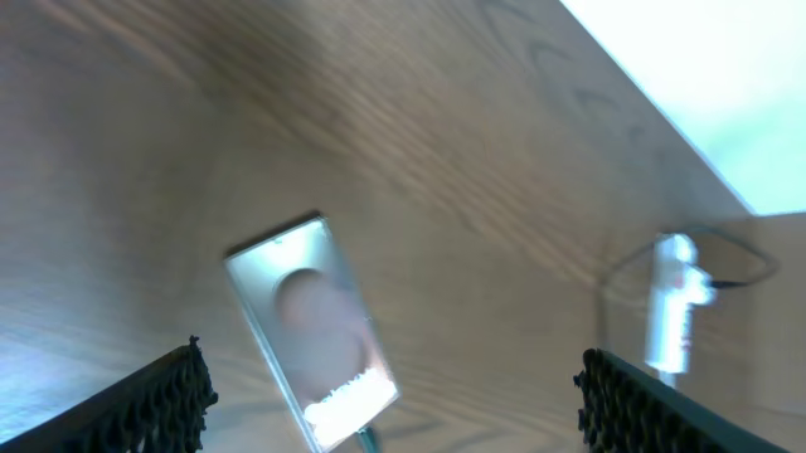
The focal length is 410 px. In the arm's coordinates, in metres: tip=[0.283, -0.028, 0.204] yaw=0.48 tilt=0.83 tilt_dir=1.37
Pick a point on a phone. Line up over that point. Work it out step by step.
Phone: at (309, 318)
Going straight down, the gripper lands at: (218, 316)
Offset right in the picture ~ 0.061 m
Offset up in the picture ~ -0.004 m
Picture right, in the arm's axes = (cos(yaw), sin(yaw)) = (cos(0.48), sin(0.48)) = (0.887, 0.462)
Picture up, in the arm's axes = (-sin(yaw), cos(yaw)) = (-0.462, 0.887)
Move = offset right * picture right + offset up * picture up = 0.061 * (0.887, 0.462) + (-0.004) * (-0.462, 0.887) = (0.056, 0.025) m
New position = tip + move = (0.283, -0.028) + (0.056, 0.025) = (0.339, -0.003) m
Length of the move = sqrt(0.056**2 + 0.025**2) = 0.061 m
Lined up before the move (within 0.02 m)? 0.061 >= 0.02, so no
